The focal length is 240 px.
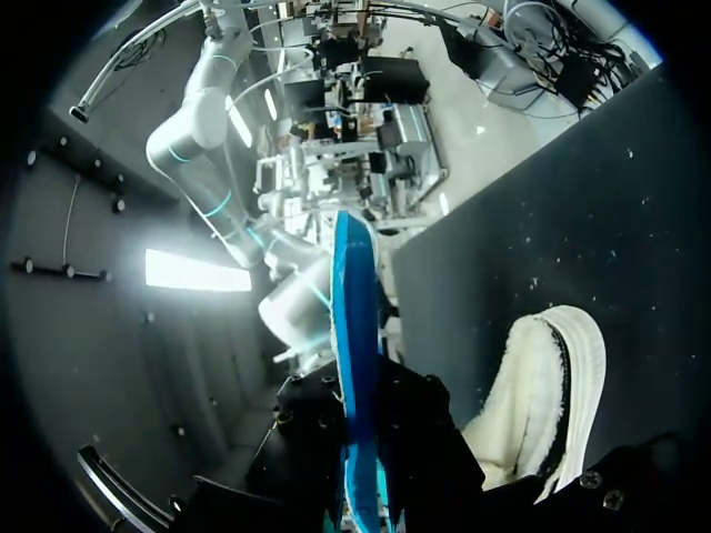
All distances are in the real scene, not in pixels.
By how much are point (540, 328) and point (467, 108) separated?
5.171 feet

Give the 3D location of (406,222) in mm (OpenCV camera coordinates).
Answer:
(268, -304, 1390)

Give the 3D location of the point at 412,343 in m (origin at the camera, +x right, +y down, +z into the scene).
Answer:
(0.135, 0.188, 0.595)

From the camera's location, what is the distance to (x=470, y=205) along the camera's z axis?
261 mm

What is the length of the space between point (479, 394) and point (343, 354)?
294 millimetres

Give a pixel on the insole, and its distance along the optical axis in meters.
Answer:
[356, 365], 0.074 meters

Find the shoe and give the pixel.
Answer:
(544, 401)

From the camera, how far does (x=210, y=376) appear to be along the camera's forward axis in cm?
271.5

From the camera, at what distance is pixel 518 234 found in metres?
0.183

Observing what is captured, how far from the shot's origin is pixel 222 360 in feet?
10.494

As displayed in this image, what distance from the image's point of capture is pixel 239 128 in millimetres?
2957

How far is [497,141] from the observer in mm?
962

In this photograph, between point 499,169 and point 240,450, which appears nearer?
point 499,169

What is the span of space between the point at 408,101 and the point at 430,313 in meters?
2.022

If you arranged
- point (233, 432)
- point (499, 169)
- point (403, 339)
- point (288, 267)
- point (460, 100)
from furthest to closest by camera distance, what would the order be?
point (233, 432) > point (460, 100) > point (499, 169) > point (403, 339) > point (288, 267)

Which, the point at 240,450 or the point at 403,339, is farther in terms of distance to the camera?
the point at 240,450

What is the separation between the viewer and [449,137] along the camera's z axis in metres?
1.436

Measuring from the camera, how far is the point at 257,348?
4.604 meters

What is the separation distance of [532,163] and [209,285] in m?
2.883
